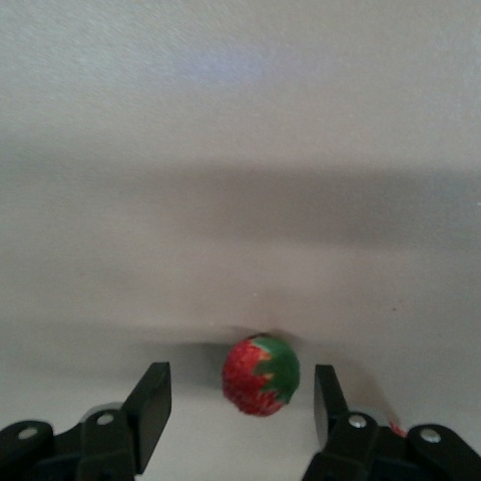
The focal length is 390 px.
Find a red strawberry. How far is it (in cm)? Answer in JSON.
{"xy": [262, 365], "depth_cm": 15.4}
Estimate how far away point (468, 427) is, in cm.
19.0
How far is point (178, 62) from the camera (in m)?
0.14
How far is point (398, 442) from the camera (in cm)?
11.0
